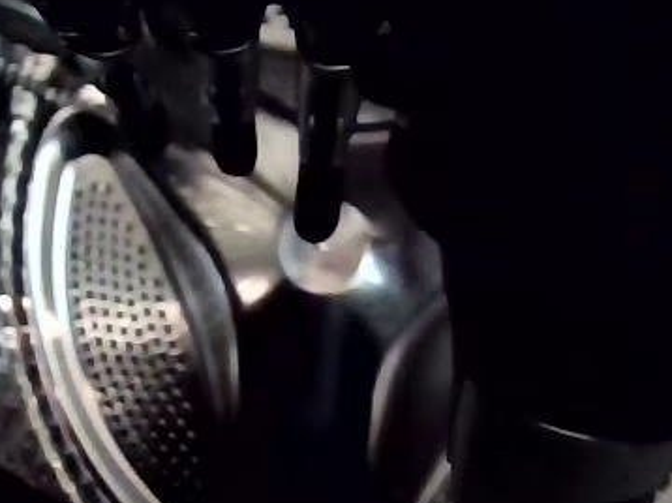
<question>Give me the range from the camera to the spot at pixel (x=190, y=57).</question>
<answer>20.8 centimeters</answer>
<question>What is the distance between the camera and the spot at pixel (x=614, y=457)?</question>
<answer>8.0 centimeters</answer>
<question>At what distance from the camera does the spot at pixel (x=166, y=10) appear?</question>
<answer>9.8 centimeters</answer>
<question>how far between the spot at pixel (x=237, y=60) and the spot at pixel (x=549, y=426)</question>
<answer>8.1 centimeters</answer>
